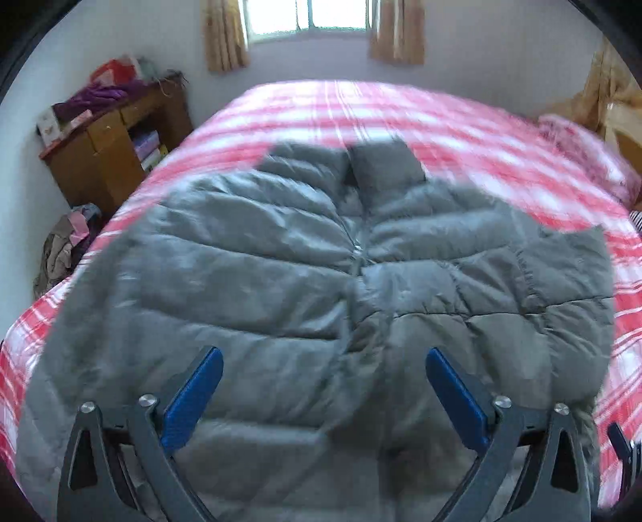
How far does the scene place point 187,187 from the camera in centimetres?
23.0

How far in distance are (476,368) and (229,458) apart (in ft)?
0.56

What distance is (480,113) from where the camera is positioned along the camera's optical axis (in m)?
0.67

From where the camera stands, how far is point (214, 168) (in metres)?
0.35

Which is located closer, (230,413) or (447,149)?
(230,413)

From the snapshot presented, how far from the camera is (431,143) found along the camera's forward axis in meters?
0.40

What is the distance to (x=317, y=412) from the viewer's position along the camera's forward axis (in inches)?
5.26

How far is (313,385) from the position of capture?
144mm

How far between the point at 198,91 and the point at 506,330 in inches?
90.39

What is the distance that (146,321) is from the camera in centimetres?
14.4

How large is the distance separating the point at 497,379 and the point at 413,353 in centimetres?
7.0

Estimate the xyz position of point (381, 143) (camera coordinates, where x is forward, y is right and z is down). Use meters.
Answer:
(0.261, 0.072, -0.160)

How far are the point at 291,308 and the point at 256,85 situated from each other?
6.603 ft

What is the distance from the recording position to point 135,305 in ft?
0.48

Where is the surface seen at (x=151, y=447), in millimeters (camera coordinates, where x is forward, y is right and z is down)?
(42, -45, 45)

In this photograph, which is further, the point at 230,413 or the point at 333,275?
the point at 333,275

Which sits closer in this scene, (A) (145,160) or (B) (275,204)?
(B) (275,204)

